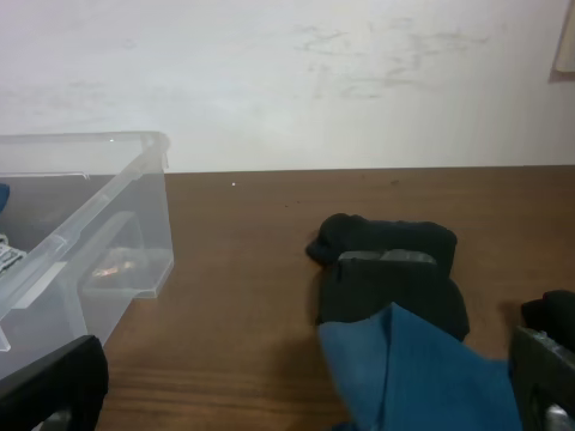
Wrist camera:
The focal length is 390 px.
Could you tell me how far apart the blue cloth at x=425, y=371 and the container at x=67, y=256 really are, in mm?
=> 213 millimetres.
How far are the surface at x=11, y=121 and the surface at x=219, y=109 from each other, in mm?
=> 336 millimetres.
In this picture, how far from the camera is the surface at x=11, y=121, in mm?
=> 610 millimetres.
How much distance separates the camera from the surface at x=209, y=263, in mm?
=> 419 millimetres.
am i right that the surface at x=291, y=279 is further from camera than the blue cloth at x=425, y=371
=> Yes.
The container at x=67, y=256 is how far from the camera, in mm?
=> 230 millimetres.
